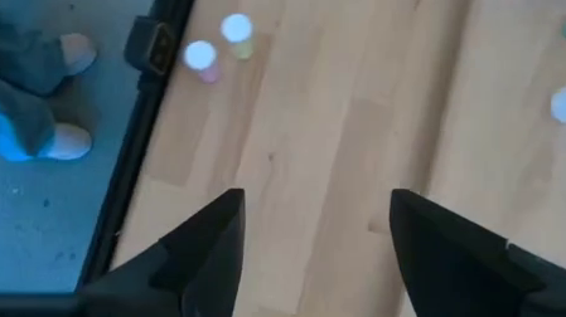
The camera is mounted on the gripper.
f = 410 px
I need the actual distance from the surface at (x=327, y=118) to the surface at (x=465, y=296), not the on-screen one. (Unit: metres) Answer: ~0.360 m.
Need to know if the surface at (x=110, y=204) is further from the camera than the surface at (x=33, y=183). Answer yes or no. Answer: No.
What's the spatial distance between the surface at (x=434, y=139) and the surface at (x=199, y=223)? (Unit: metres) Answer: ~0.383 m.
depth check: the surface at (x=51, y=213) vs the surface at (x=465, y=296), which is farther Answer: The surface at (x=51, y=213).
